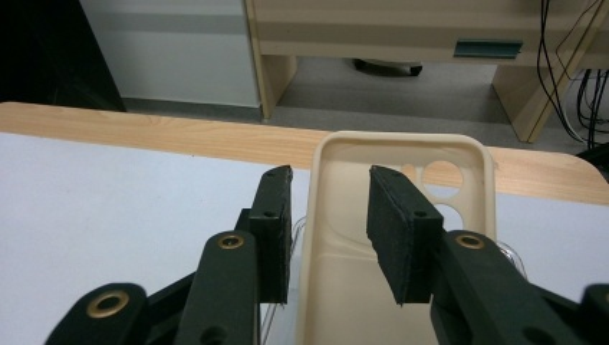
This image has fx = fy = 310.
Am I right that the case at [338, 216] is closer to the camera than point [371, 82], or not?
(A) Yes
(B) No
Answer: A
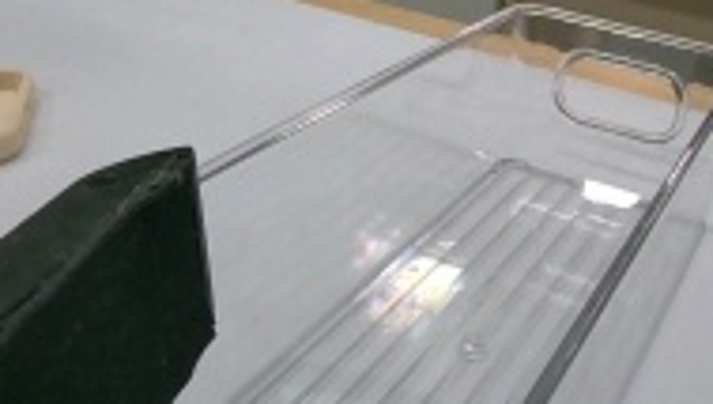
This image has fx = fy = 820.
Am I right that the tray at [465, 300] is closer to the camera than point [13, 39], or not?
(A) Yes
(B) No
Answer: A
